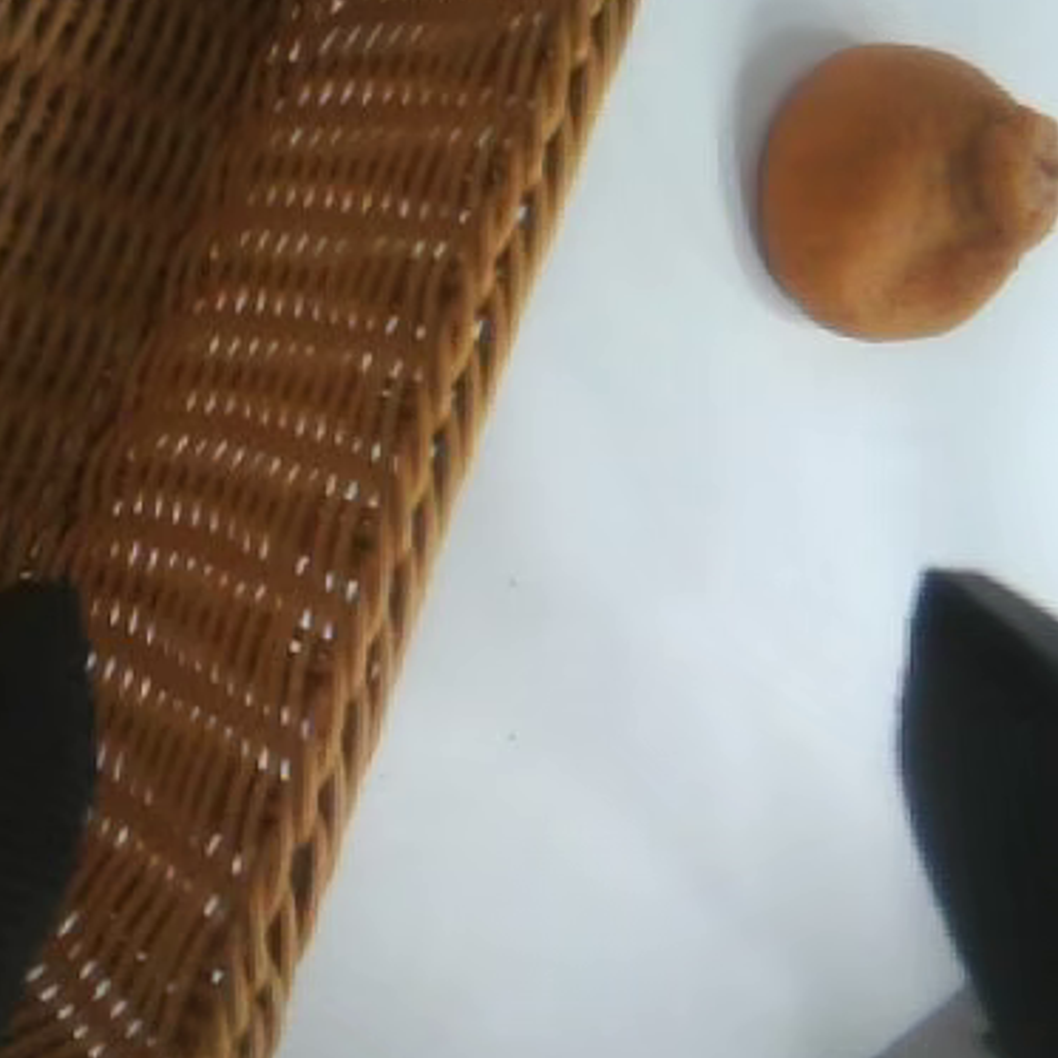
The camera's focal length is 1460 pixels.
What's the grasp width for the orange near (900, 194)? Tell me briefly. About 0.081 metres across.
